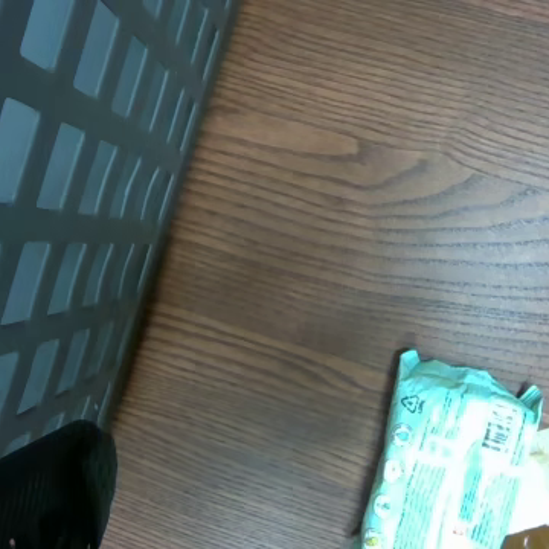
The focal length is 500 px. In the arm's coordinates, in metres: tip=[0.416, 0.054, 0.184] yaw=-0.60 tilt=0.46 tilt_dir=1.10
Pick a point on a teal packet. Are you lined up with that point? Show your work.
Teal packet: at (461, 429)
Going straight down, the gripper lands at: (362, 335)
Error right in the picture ~ 0.052 m
Error up in the picture ~ -0.046 m
Picture right, in the arm's axes = (cos(yaw), sin(yaw)) = (cos(-0.60), sin(-0.60)) = (0.825, -0.565)
Picture up, in the arm's axes = (-sin(yaw), cos(yaw)) = (0.565, 0.825)
Move = error right * picture right + error up * picture up = 0.052 * (0.825, -0.565) + (-0.046) * (0.565, 0.825) = (0.017, -0.067) m
New position = tip + move = (0.416, 0.054) + (0.017, -0.067) = (0.433, -0.013) m
Length of the move = sqrt(0.017**2 + (-0.067)**2) = 0.069 m
Lined up (within 0.02 m)? 0.069 >= 0.02, so no
